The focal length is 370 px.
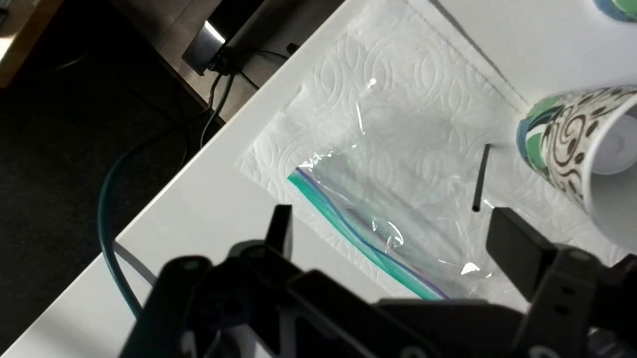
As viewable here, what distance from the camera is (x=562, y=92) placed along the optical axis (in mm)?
265

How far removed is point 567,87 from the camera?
26.4 centimetres

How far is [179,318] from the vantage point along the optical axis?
0.086 m

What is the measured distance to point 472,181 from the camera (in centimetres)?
28.9

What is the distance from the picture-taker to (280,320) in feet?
0.319

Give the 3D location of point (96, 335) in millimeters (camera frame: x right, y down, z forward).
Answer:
(-231, 160, 376)

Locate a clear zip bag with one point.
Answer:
(408, 199)

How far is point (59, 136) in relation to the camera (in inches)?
50.70

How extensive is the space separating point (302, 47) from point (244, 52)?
0.936 m

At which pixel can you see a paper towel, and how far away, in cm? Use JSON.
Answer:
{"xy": [318, 134], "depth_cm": 28.9}

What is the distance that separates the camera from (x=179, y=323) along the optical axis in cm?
8.4

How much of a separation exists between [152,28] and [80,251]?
0.907 m

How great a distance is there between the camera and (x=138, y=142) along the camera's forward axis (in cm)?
126.5

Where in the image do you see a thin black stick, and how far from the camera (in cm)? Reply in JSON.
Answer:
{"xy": [480, 179], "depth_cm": 28.4}

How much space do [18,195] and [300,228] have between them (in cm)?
154.5

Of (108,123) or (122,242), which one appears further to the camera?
(108,123)

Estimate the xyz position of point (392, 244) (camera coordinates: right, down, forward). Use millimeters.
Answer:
(60, 54, 308)

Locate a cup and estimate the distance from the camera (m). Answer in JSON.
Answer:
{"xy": [567, 139], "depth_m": 0.195}

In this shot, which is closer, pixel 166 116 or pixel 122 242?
pixel 122 242

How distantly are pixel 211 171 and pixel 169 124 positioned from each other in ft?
3.375

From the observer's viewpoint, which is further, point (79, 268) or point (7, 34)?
point (79, 268)
